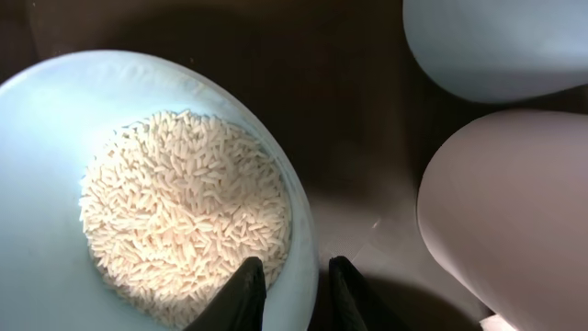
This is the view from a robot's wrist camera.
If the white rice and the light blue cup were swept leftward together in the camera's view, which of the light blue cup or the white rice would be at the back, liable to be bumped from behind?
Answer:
The light blue cup
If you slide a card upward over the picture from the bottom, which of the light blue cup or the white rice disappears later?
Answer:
The light blue cup
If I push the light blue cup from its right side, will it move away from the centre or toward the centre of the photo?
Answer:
Toward the centre
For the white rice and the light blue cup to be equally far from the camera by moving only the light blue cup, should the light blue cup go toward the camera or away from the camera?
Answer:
Away from the camera
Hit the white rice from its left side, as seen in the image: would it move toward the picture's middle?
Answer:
Yes
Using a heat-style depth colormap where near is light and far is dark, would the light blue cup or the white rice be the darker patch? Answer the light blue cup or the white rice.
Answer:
The white rice
